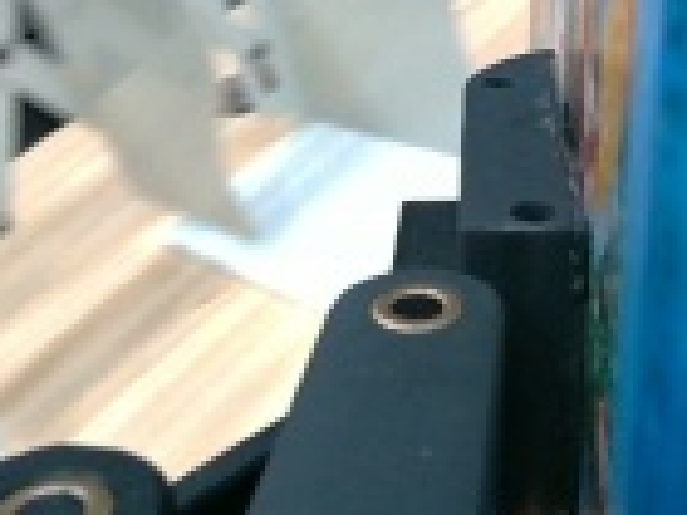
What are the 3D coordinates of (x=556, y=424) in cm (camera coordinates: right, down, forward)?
(1.8, 1.4, 8.9)

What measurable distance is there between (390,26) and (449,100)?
1.38 inches

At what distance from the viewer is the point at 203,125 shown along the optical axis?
381mm

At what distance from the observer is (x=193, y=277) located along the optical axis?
16.34 inches

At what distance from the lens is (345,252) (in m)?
0.395

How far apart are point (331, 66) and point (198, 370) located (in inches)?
5.51

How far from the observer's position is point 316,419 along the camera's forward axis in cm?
6.8

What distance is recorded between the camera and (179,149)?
399 mm

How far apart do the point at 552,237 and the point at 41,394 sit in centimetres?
32.9

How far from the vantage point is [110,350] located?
397 millimetres

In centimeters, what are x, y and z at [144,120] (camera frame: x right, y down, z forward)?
(-7.0, -5.0, 40.0)

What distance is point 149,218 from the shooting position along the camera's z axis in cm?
45.8

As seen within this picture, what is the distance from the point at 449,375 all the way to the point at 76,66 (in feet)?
1.168

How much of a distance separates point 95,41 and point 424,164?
0.129 metres

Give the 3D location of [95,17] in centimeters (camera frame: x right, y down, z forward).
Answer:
(-8.3, -8.2, 37.7)

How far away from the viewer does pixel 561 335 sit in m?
0.086

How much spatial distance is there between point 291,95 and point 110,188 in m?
0.090

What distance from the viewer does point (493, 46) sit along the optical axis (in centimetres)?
48.3
